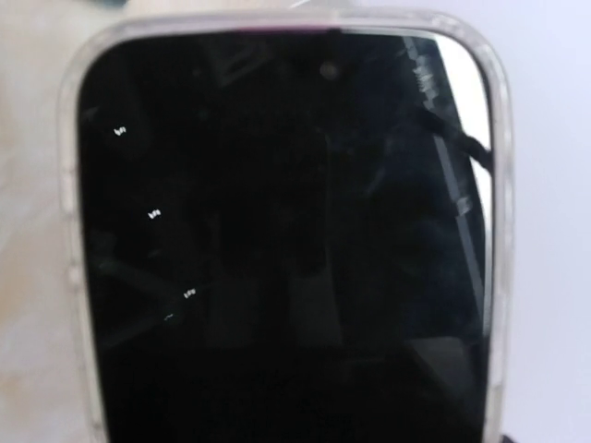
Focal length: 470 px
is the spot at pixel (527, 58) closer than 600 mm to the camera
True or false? True.
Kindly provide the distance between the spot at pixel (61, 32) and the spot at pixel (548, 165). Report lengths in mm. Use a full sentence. Taking depth into account, the spot at pixel (61, 32) and the spot at pixel (548, 165) are 368 mm apart.
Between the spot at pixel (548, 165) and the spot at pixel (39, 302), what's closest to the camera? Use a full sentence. Between the spot at pixel (548, 165) and the spot at pixel (39, 302), the one that comes first in depth is the spot at pixel (39, 302).
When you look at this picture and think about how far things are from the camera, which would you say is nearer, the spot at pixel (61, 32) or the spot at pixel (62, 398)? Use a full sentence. In the comparison between the spot at pixel (61, 32) and the spot at pixel (62, 398), the closer to the camera is the spot at pixel (62, 398).
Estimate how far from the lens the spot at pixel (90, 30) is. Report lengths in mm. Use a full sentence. The camera sees the spot at pixel (90, 30) at a depth of 276 mm.
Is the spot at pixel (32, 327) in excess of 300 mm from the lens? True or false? False.
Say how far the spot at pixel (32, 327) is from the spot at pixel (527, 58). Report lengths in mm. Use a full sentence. From the spot at pixel (32, 327) to the spot at pixel (527, 58) it is 383 mm.
